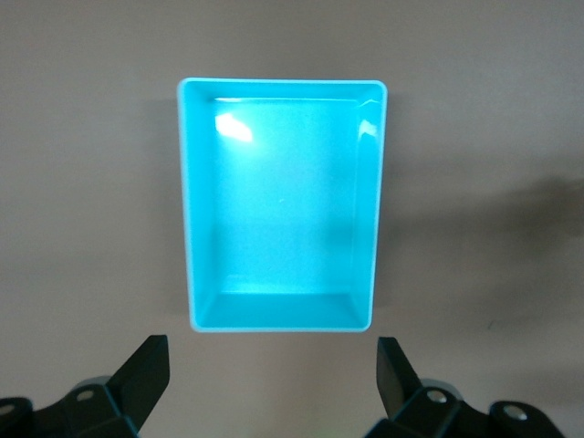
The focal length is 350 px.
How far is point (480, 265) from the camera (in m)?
0.574
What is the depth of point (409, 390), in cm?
11.5
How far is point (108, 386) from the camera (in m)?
0.116
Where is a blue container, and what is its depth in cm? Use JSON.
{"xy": [283, 155], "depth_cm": 52.3}
